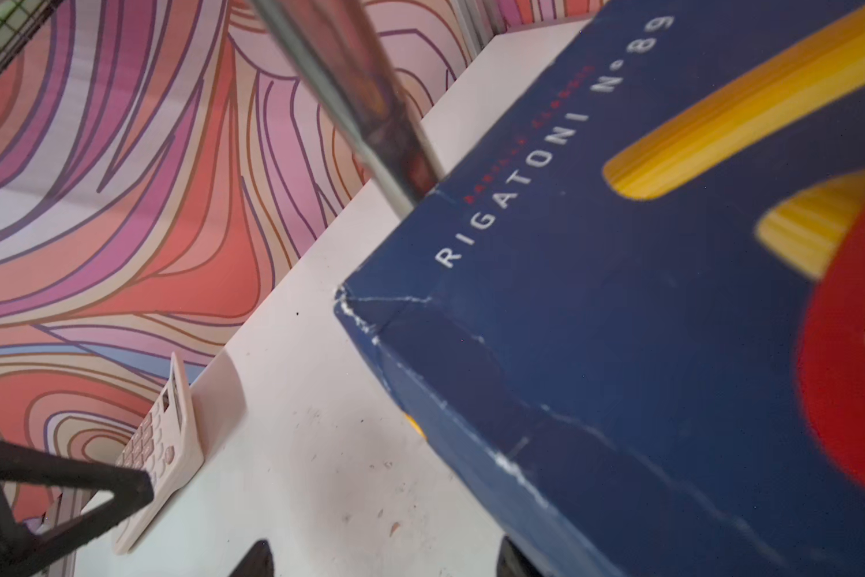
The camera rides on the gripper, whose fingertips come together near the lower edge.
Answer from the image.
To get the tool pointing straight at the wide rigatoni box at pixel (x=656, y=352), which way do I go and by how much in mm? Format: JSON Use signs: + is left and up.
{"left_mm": -45, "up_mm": 58}

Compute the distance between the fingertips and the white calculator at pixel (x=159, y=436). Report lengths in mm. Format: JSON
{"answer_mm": 346}

